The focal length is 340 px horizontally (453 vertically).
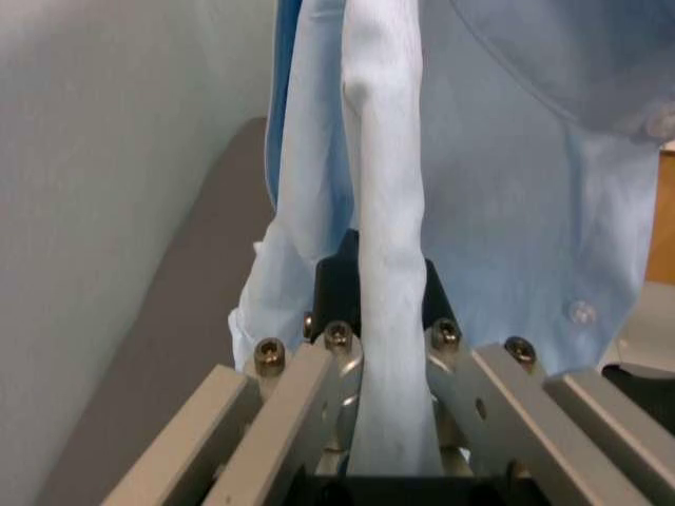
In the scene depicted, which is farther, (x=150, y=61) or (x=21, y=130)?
(x=150, y=61)

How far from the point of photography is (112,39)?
0.579 metres

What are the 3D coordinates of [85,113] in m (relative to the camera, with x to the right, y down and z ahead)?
(-0.399, -0.170, 0.540)

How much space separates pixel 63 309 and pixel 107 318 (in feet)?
0.250

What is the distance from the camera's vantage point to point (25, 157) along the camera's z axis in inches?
18.34

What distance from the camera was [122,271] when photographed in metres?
0.615

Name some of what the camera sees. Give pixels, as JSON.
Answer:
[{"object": "shirt", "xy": [385, 212]}]

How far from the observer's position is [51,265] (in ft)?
1.637

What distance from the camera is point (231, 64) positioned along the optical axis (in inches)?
34.74

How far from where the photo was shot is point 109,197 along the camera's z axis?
0.585m

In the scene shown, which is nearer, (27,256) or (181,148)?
(27,256)

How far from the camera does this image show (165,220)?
70.8 centimetres

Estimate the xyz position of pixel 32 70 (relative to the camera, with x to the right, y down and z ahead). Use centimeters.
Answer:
(-42.1, -19.3, 47.0)

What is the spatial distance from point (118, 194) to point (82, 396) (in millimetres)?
261

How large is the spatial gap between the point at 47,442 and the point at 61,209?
263 mm

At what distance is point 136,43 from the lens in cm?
62.4

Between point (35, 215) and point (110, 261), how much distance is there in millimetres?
129

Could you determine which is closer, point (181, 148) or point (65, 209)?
point (65, 209)
